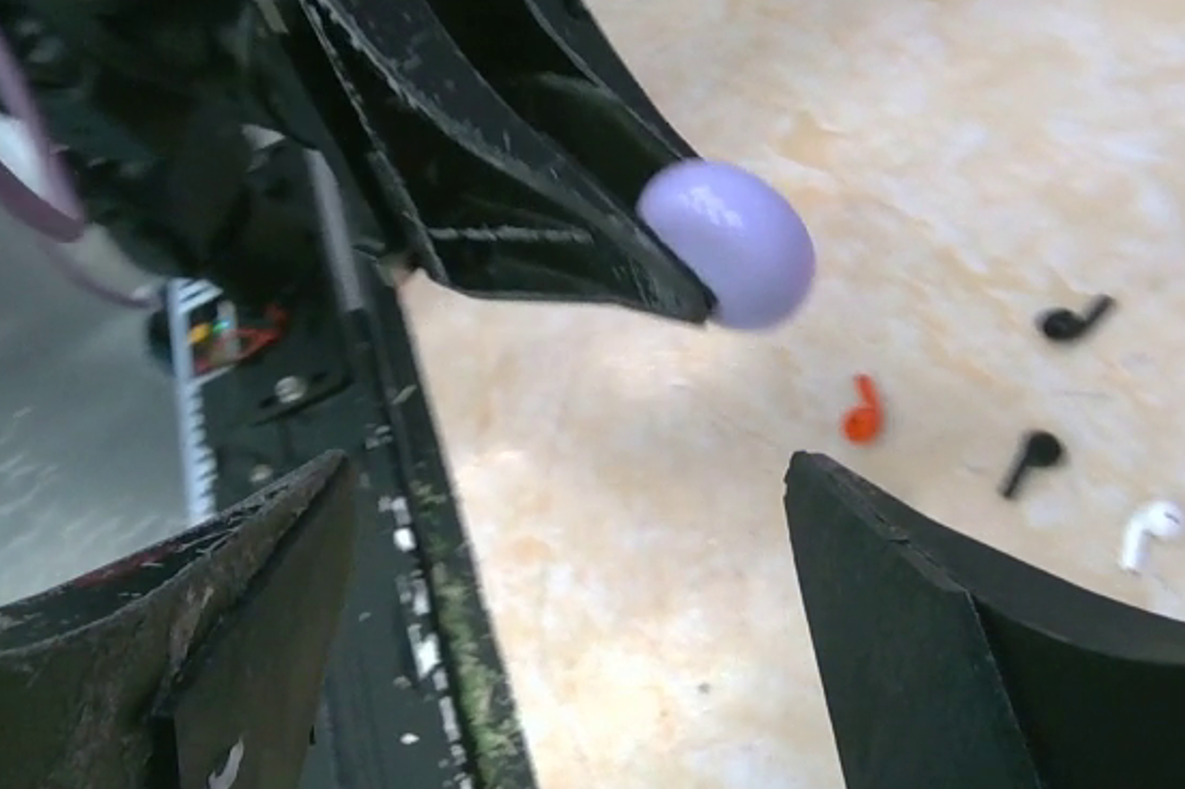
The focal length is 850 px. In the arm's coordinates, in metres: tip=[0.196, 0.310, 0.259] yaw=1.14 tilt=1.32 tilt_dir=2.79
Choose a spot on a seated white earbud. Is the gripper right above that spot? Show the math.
Seated white earbud: at (1162, 519)
Spot straight below the gripper: (749, 631)
Gap right in the image ≈ 0.164 m
Gap up in the image ≈ 0.034 m
Image right, in the arm's axes = (cos(yaw), sin(yaw)) = (cos(1.14), sin(1.14)) = (0.418, 0.909)
Image up, in the arm's axes = (-sin(yaw), cos(yaw)) = (-0.909, 0.418)
Move = gap right * image right + gap up * image up = 0.164 * (0.418, 0.909) + 0.034 * (-0.909, 0.418) = (0.038, 0.163) m
Target = tip + move = (0.196, 0.310) + (0.038, 0.163) = (0.234, 0.473) m
Length of the move = sqrt(0.038^2 + 0.163^2) = 0.167 m
Lined up (within 0.02 m)? 0.167 >= 0.02, so no
